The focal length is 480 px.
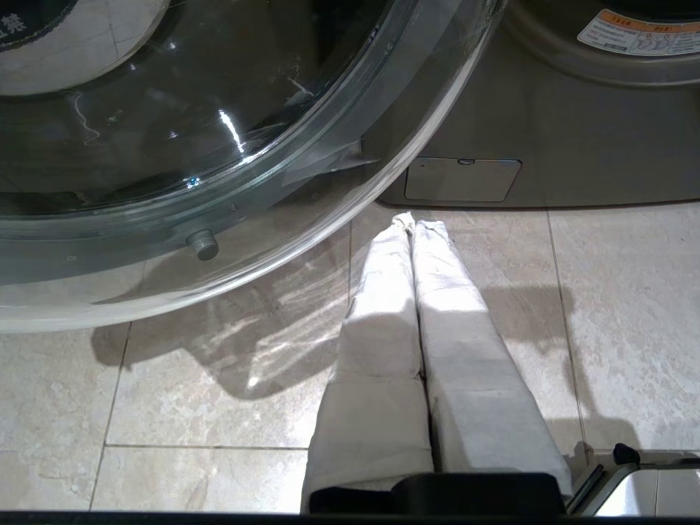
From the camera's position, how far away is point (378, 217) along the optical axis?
0.796 meters

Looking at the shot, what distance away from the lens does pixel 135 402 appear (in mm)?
689

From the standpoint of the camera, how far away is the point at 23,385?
70.9 centimetres

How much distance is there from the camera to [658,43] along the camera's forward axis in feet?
1.707

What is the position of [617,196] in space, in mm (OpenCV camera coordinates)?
(435, -107, 753)

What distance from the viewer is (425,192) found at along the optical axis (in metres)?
0.749

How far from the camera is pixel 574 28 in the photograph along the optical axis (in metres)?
0.509

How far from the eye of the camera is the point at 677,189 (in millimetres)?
741

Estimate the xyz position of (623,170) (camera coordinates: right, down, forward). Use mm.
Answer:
(404, -136, 687)

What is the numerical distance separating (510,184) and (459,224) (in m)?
0.111

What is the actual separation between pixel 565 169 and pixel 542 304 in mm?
207

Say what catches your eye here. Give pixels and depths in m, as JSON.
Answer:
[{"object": "floor", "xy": [181, 384], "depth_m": 0.697}]

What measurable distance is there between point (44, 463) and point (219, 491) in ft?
0.821

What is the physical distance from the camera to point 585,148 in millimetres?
639

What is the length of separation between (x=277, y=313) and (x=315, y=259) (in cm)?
10.5
